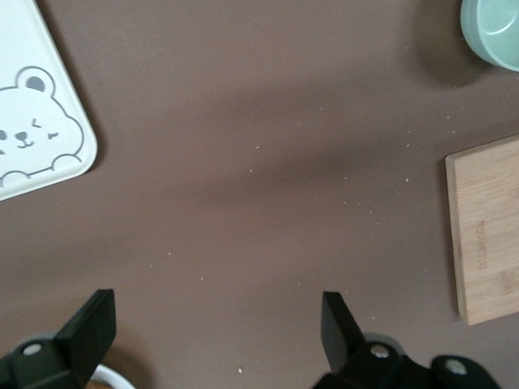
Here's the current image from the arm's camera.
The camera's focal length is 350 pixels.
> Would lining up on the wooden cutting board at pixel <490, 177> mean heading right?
Yes
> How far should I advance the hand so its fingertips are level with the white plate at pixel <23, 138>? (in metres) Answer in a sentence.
The approach-axis offset between the TCP and the white plate at pixel <23, 138> is 0.196 metres.
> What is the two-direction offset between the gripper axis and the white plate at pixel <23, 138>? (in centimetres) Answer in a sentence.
The in-plane displacement from the gripper axis to the white plate at pixel <23, 138> amounts to 20.8 centimetres to the left and 7.2 centimetres up.
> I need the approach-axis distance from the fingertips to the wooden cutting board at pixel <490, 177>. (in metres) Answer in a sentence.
Counting only the direction the gripper points, the wooden cutting board at pixel <490, 177> is ahead of the jaw tips by 0.233 metres.
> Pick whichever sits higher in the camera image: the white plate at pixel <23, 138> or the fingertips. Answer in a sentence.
In the camera image, the white plate at pixel <23, 138> appears higher than the fingertips.
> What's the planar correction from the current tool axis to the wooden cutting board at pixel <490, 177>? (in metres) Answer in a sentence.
The in-plane displacement from the gripper axis to the wooden cutting board at pixel <490, 177> amounts to 0.291 metres to the right and 0.027 metres up.
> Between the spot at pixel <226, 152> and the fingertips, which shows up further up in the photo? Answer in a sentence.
The spot at pixel <226, 152> is further up in the photo.
